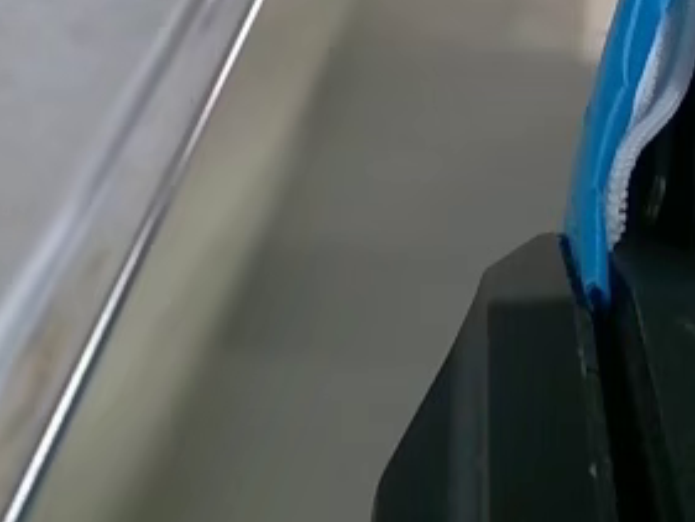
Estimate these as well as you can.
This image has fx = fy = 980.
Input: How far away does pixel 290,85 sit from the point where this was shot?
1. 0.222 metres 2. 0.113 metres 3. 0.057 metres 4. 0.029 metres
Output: 1
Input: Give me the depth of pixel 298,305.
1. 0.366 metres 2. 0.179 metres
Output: 2
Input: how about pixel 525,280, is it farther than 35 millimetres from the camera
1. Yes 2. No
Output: 1
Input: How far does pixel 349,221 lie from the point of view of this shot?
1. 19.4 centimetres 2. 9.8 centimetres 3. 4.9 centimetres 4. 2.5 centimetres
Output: 1
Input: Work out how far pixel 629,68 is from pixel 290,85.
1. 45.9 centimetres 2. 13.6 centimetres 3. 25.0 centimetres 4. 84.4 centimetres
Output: 2
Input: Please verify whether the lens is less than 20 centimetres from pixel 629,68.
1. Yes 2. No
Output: 1
